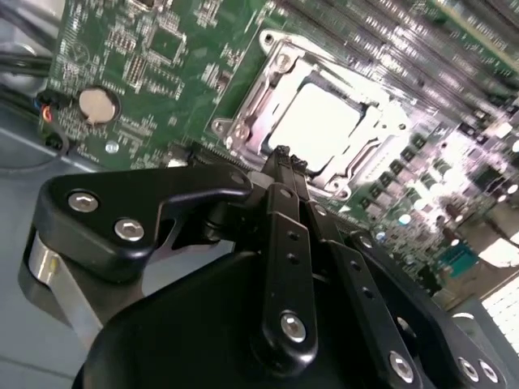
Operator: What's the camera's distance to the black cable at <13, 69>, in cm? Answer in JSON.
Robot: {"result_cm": 18.5}
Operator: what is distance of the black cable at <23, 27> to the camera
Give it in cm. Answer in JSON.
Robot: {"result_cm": 17.9}
